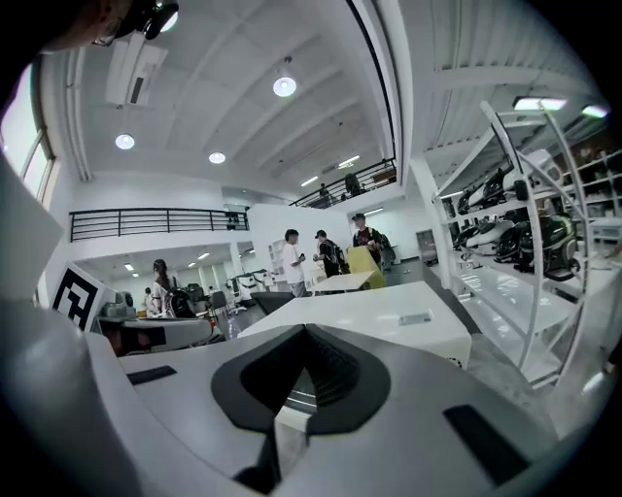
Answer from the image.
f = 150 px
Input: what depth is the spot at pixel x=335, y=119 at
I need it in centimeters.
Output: about 401 centimeters
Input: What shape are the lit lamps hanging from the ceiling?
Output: The hanging lamps look round.
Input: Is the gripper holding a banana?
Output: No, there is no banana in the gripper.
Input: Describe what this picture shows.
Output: A fisheye view past a grey and black gripper shows a bright, white-walled workshop with a white table, a few people standing in the background, a shelving rack on the right and a railed upper level.
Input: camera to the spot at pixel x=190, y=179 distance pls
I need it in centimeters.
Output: about 390 centimeters
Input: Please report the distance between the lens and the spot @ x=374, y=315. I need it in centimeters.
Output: about 25 centimeters
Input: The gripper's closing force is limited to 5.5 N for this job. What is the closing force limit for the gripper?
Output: 5.5 N
